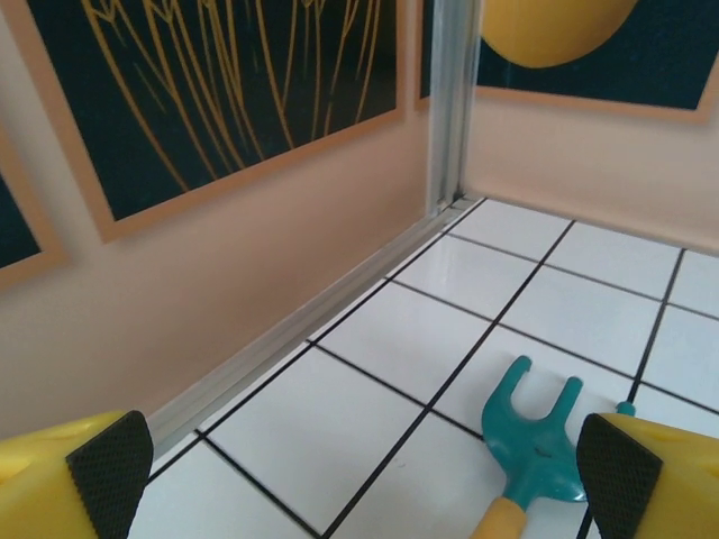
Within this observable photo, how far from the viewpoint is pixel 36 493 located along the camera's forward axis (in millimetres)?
64

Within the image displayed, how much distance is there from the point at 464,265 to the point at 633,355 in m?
0.153

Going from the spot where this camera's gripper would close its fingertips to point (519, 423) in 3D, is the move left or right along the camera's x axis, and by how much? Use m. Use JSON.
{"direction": "right", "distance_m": 0.087}

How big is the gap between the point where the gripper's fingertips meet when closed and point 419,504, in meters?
0.165

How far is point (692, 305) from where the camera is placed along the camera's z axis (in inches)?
13.67

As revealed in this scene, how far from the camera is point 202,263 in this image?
1.058 feet

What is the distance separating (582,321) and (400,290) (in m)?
0.145

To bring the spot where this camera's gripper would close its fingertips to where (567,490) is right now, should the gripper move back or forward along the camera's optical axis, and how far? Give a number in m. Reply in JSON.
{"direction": "forward", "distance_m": 0.124}

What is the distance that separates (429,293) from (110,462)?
0.315m

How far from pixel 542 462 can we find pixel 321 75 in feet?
1.053

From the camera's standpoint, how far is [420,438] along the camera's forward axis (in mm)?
262

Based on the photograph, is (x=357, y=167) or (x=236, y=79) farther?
(x=357, y=167)

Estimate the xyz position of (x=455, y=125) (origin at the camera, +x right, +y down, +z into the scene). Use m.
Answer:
(0.116, -0.174, 0.524)

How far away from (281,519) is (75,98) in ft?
0.806

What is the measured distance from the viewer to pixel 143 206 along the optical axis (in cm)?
28.0

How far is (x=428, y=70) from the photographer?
0.484 meters

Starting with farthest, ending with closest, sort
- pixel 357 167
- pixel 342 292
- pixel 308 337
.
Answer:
pixel 357 167, pixel 342 292, pixel 308 337

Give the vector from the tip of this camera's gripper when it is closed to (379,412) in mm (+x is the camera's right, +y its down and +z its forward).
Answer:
(12, 54, 186)

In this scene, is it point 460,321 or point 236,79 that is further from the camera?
point 460,321

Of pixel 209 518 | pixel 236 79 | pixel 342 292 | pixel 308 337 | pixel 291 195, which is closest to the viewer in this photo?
pixel 209 518

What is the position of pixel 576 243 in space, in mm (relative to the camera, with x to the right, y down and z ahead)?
(214, -28, 431)

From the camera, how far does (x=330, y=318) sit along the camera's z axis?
36.0cm

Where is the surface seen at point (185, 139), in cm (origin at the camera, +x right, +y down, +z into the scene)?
(-11.2, -8.7, 29.0)

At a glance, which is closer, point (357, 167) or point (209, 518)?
point (209, 518)

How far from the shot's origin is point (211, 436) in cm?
27.0

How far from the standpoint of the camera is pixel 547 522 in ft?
0.718

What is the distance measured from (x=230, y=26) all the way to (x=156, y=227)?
0.464 feet
